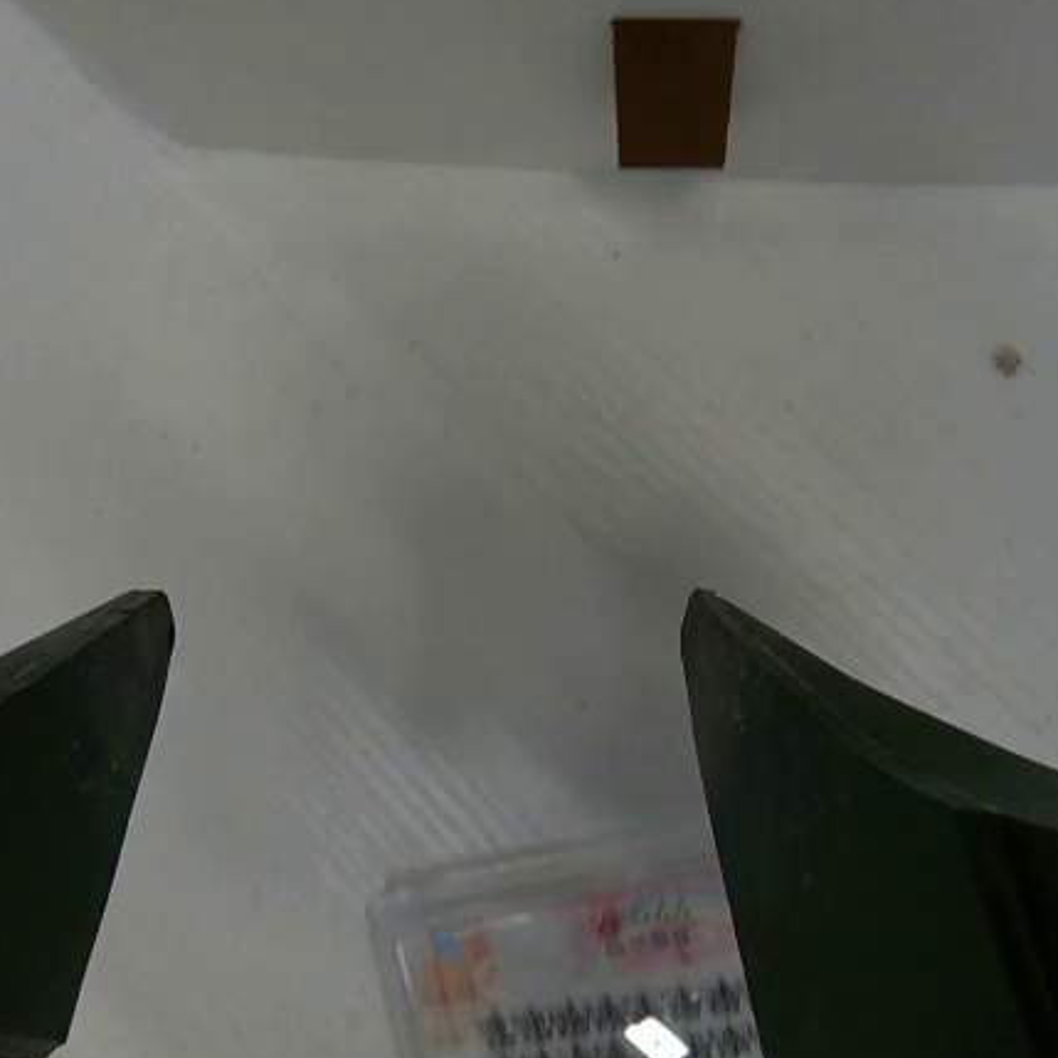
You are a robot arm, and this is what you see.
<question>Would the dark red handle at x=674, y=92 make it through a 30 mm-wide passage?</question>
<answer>Yep.</answer>
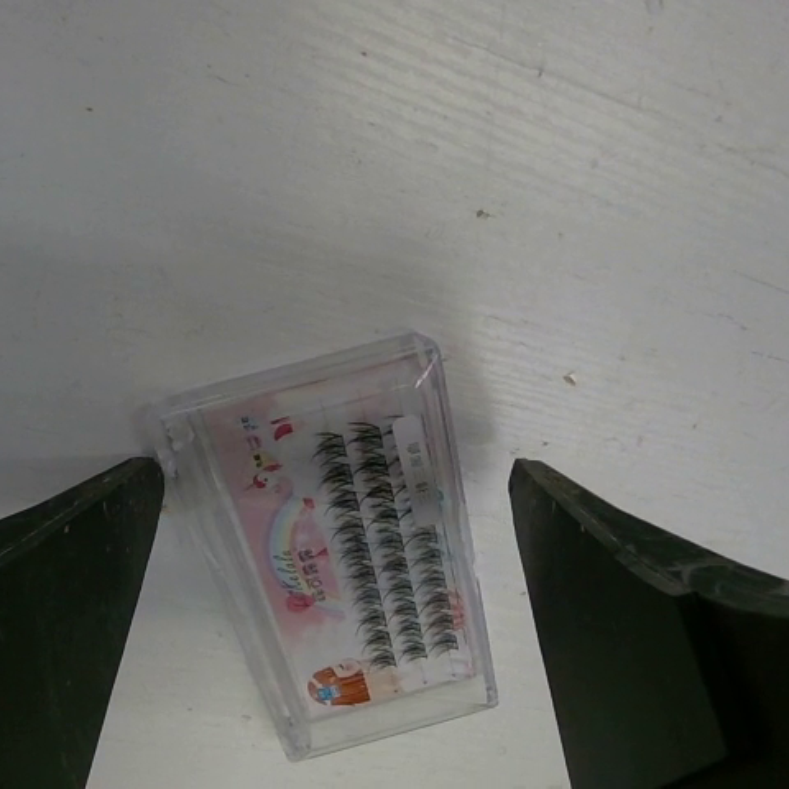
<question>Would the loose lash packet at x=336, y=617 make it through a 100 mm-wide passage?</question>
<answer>Yep.</answer>
